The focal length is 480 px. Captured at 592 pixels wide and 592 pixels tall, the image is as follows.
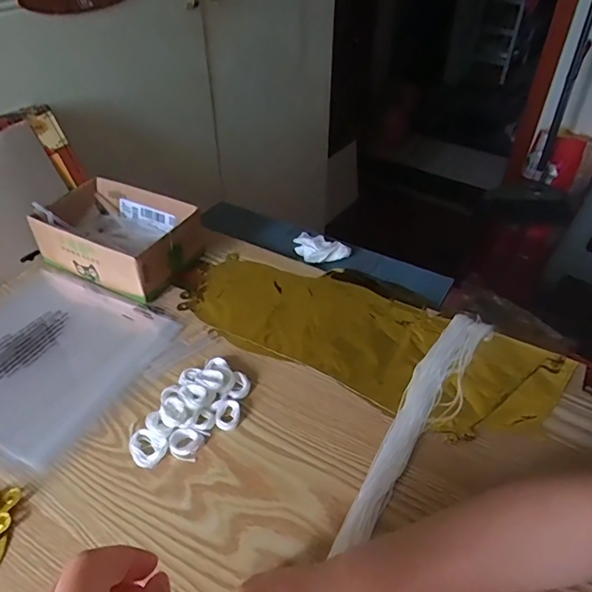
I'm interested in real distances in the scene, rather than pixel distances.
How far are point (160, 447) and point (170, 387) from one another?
6.4 centimetres

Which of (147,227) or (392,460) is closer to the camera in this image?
(392,460)

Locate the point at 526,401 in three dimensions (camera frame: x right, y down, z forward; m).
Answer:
(0.233, 0.107, 0.481)

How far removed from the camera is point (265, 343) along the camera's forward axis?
529 mm

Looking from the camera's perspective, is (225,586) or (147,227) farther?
(147,227)

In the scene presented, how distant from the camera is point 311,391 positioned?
0.485m

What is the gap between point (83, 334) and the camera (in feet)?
1.782

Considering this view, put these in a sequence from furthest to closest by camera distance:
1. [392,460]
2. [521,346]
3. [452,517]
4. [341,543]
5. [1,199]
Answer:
[1,199] → [521,346] → [392,460] → [341,543] → [452,517]

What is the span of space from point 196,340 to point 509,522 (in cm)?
35.4

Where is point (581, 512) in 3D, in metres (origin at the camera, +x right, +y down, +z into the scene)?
(0.193, 0.146, 0.320)

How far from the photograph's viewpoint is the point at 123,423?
0.456 m

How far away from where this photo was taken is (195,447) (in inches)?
17.08

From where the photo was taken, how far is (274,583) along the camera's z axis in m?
0.292

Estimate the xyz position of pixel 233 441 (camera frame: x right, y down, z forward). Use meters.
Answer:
(-0.058, 0.135, 0.440)

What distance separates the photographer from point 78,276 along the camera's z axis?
61.8 centimetres

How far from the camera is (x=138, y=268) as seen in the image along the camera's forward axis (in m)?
0.553

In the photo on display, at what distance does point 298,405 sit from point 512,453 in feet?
0.663

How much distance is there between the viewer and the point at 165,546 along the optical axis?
1.217 ft

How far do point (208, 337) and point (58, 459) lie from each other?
0.191 m

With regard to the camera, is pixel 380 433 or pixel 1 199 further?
pixel 1 199

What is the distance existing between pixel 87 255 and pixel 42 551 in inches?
13.02

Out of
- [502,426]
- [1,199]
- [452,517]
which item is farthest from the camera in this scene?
[1,199]

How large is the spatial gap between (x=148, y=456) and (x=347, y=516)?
182 millimetres
